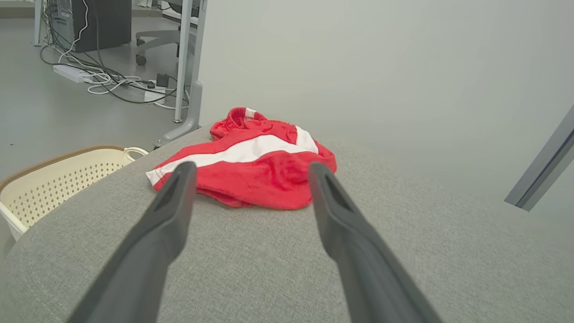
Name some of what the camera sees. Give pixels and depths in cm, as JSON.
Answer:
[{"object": "garment", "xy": [250, 162], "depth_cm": 35.1}]

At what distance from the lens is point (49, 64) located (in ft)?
4.948

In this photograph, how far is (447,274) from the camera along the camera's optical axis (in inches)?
12.20

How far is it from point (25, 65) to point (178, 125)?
104.0 centimetres

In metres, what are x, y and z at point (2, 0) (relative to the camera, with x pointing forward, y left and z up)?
(1.851, 2.085, 1.179)

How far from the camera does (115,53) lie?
1859 millimetres

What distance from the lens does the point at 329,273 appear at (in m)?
0.280

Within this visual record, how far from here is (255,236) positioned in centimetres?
29.8

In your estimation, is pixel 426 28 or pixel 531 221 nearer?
pixel 531 221

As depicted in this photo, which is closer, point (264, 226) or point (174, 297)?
point (174, 297)

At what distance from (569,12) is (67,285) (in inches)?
36.24

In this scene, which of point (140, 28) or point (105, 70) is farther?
point (140, 28)

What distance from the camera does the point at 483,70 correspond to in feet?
2.265

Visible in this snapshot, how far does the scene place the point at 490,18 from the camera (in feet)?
2.125

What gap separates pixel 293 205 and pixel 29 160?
1013mm

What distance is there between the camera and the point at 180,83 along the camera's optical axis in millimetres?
1175

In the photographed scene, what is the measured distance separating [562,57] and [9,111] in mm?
1785

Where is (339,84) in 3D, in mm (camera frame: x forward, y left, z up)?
(831, -147, 217)
